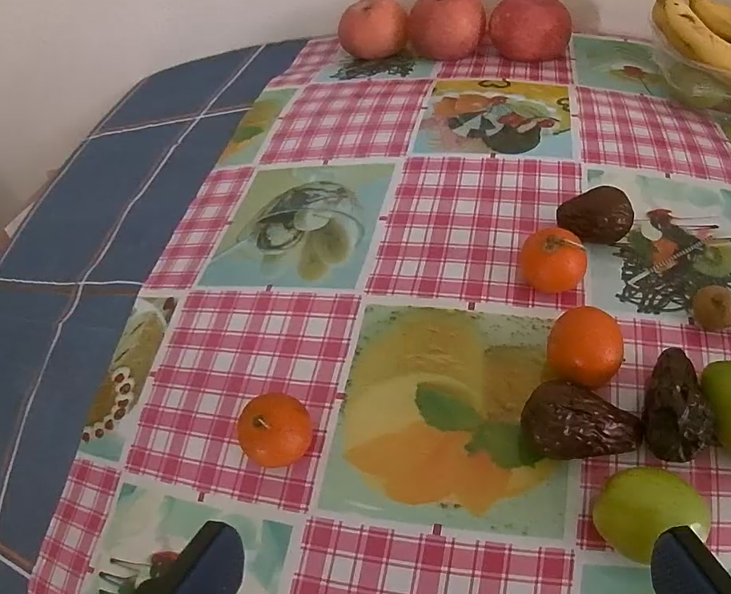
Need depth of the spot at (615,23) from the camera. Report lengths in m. 0.430 metres
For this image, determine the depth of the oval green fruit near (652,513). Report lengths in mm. 148 millimetres
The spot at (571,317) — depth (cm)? 20.9 centimetres
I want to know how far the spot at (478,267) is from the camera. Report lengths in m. 0.278 metres
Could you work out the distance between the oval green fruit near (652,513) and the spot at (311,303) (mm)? 210 millimetres
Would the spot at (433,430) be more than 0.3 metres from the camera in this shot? no
